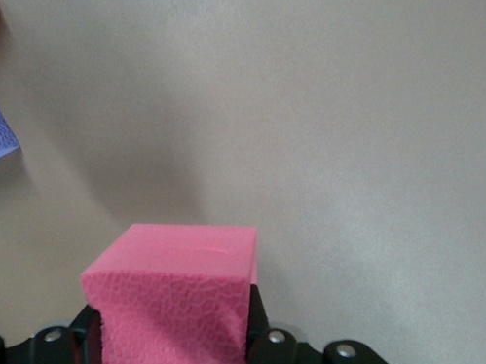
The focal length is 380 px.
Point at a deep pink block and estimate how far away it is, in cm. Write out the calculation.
Pixel: (168, 287)
Endpoints: (100, 313), (247, 313)
Size in pixels = 247 - 100 = 147 px
True size ≈ 5.1 cm
Distance = focal length · true size / size in pixels = 380 · 5.1 / 147 = 13.2 cm
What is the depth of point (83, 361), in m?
0.12
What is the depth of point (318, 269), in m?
0.27
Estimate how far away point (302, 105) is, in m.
0.25
